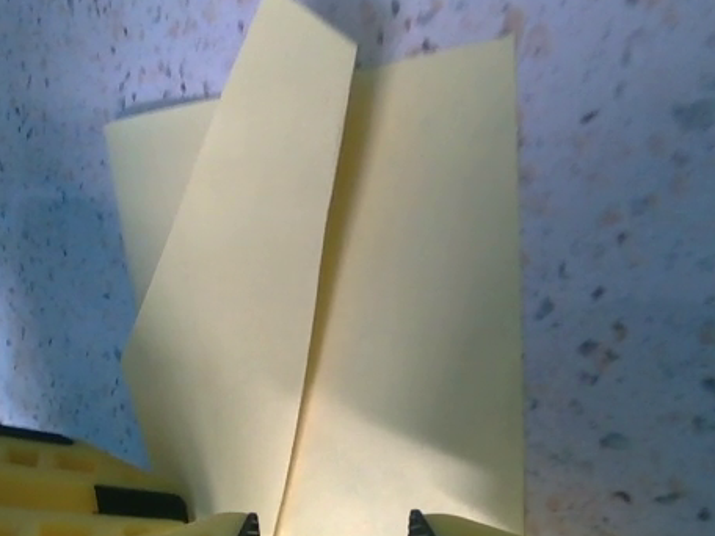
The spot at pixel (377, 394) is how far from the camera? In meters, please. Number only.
0.109
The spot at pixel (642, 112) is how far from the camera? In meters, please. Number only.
0.078
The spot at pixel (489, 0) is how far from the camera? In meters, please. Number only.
0.087
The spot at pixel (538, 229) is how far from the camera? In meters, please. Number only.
0.088
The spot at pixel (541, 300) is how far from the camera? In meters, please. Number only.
0.089
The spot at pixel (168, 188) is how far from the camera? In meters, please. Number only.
0.135
